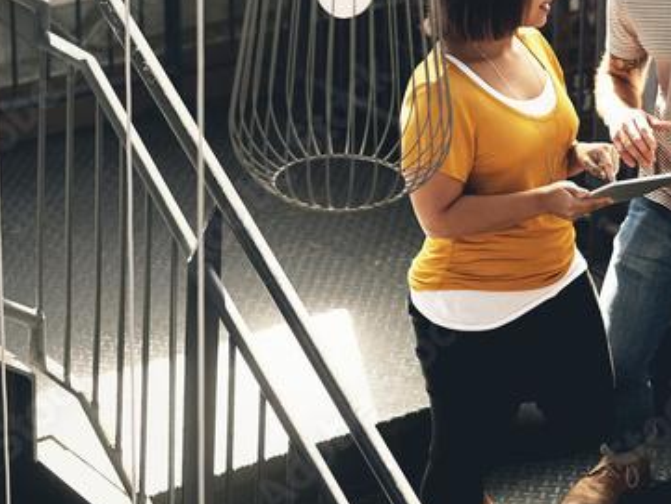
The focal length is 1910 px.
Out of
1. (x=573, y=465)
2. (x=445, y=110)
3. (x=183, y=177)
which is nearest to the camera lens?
(x=445, y=110)

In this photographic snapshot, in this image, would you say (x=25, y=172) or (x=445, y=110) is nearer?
(x=445, y=110)

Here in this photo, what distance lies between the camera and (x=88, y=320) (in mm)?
4650

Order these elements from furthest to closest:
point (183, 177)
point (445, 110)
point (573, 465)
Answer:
point (183, 177)
point (573, 465)
point (445, 110)

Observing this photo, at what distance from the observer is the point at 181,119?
3.30m

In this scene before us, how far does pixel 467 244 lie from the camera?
343cm

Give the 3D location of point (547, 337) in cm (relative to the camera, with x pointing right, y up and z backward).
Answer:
(39, -16, -351)

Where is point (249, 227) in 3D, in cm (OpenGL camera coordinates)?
(-15, 4, -327)

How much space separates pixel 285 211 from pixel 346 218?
172 mm

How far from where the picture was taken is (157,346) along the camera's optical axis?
4595 mm

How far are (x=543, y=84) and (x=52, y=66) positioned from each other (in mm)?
2681

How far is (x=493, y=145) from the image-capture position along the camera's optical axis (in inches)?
131

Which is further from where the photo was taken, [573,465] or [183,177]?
[183,177]

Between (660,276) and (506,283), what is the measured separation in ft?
1.66

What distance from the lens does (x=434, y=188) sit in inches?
129

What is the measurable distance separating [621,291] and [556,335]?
40 centimetres

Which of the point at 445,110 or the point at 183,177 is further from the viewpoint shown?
the point at 183,177

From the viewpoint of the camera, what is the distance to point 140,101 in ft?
19.6

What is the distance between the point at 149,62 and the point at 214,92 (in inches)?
105

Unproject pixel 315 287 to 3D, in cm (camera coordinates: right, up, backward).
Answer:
(-5, -9, -489)

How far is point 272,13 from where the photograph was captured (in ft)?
20.2

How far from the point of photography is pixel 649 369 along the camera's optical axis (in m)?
4.14

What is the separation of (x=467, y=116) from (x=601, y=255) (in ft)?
4.98
